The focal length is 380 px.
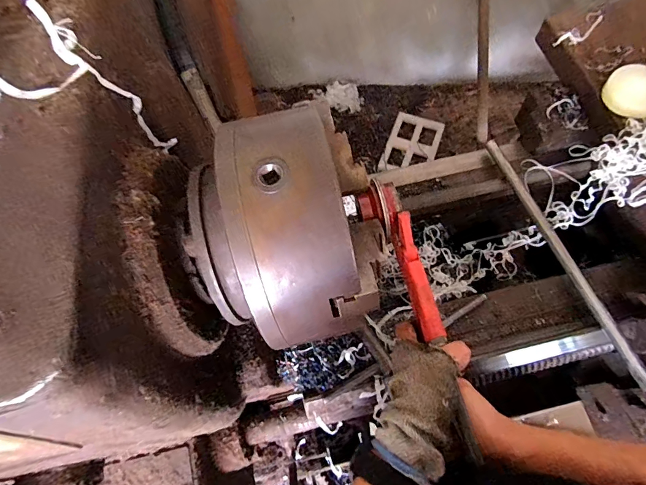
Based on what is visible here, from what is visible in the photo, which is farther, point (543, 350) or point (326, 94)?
point (326, 94)

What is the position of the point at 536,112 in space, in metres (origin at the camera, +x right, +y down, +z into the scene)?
(0.387, -0.235, 0.665)

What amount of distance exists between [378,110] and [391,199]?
161.4 centimetres

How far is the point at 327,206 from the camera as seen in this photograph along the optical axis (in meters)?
0.31

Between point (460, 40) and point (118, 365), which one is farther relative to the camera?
point (460, 40)

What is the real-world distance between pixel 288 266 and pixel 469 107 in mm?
1866

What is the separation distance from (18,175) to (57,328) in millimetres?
123

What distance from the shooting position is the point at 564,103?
0.66m

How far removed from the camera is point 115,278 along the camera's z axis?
301 millimetres

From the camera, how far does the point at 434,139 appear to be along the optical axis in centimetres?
174.1

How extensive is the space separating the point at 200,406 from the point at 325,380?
7.95 inches

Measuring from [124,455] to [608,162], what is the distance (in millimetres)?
813

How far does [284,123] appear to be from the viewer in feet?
1.10

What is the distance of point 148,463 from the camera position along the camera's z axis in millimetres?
546

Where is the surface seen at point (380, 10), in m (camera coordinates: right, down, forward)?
(0.252, -1.006, 1.650)

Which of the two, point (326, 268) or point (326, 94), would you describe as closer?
point (326, 268)

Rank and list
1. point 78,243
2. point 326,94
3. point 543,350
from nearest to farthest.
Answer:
1. point 78,243
2. point 543,350
3. point 326,94

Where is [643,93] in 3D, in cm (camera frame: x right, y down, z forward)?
(50.9, -23.6, 57.2)

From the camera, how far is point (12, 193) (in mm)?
282

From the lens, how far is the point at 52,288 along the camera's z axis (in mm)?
254

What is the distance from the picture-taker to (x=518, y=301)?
1.900 feet

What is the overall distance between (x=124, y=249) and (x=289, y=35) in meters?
1.66

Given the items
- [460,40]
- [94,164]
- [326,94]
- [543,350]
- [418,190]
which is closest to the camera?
[94,164]
